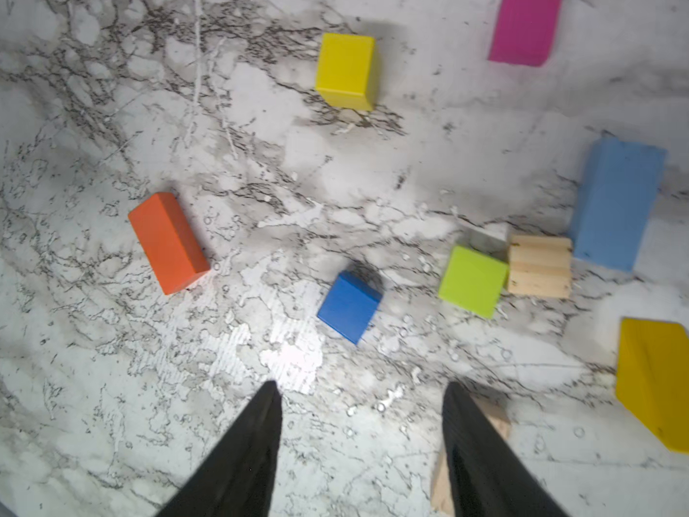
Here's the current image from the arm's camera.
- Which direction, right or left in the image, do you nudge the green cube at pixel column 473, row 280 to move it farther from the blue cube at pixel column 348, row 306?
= right
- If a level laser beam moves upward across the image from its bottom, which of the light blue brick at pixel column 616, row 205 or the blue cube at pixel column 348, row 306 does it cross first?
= the blue cube
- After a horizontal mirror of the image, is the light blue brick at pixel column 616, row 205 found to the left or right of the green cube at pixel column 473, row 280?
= left
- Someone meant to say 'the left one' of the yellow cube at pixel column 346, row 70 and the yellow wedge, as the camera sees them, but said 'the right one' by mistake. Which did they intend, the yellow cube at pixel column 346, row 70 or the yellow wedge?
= the yellow cube
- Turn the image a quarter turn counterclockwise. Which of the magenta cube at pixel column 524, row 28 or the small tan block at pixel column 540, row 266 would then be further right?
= the small tan block
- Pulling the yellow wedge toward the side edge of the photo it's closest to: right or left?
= right
